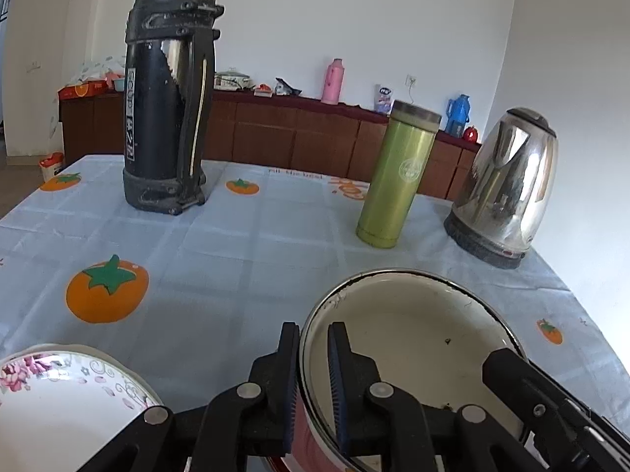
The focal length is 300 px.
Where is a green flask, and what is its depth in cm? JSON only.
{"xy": [398, 174], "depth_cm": 33.8}
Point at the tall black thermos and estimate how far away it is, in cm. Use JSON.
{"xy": [169, 110], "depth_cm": 29.9}
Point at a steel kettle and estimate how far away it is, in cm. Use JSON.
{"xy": [504, 189], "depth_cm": 38.5}
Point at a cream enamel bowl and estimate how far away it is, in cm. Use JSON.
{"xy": [410, 337], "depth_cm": 14.9}
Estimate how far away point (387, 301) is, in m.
0.150
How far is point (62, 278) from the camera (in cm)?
23.2
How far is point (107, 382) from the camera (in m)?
0.137
